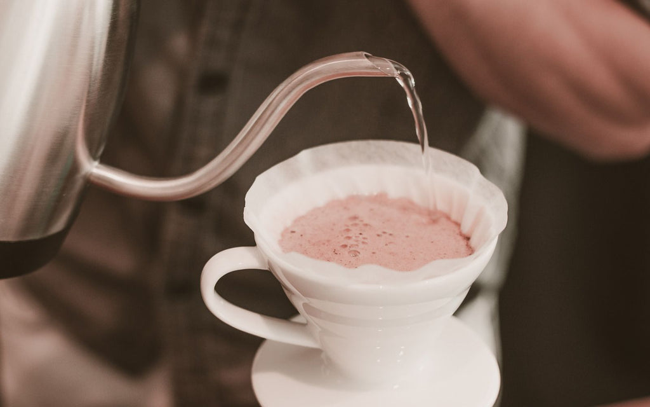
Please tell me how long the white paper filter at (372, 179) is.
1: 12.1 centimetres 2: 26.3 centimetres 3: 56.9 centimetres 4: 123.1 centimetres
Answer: 1: 12.1 centimetres
